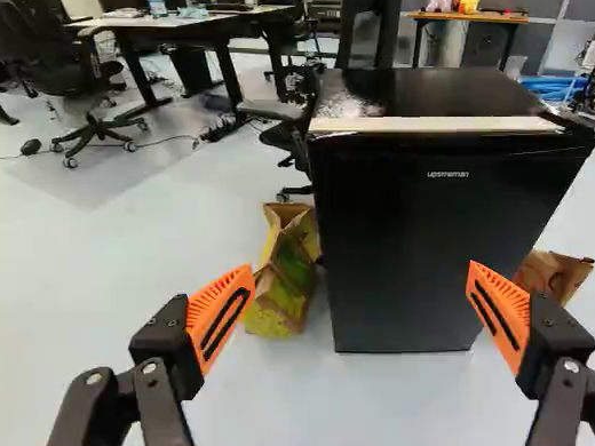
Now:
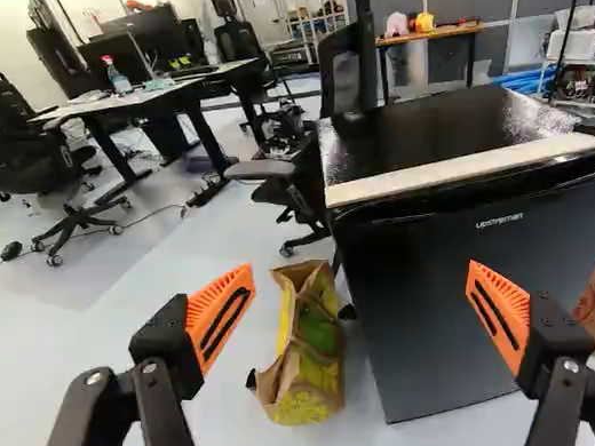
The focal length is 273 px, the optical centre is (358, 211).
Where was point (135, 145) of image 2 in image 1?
[160, 72]
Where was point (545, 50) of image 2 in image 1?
[582, 58]
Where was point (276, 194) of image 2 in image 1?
[282, 140]
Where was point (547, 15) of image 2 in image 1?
out of view
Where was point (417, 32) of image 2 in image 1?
[459, 12]
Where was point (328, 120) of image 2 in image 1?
[339, 71]
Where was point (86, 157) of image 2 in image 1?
[113, 71]
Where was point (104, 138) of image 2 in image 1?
[133, 60]
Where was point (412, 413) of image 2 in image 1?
[358, 347]
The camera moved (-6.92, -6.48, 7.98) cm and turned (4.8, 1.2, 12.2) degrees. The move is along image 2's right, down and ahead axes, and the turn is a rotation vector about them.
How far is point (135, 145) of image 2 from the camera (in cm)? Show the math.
In image 1: (160, 72)
Lens distortion: small
Corrected for the turn = (160, 72) rotated by (-4.8, -1.2, -12.2) degrees = (135, 142)
Parallax in y = 142 - 145 = -3 px, too small to triangulate
Depth ≈ 347.8 cm
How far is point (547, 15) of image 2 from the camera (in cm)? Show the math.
In image 1: out of view, so can't triangulate
Depth ≈ 253.7 cm
